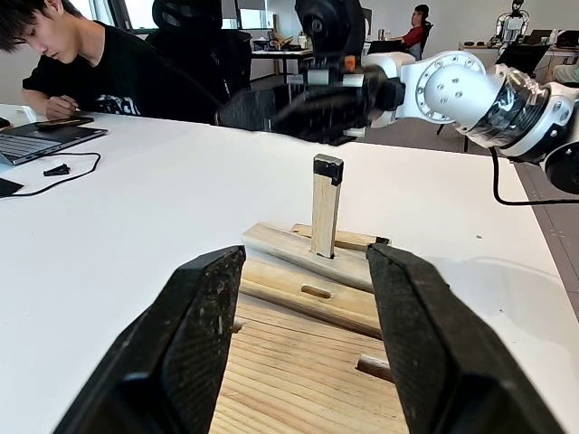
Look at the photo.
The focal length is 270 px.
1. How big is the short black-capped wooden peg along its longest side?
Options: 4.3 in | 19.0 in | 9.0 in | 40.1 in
4.3 in
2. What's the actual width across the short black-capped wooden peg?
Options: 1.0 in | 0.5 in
1.0 in
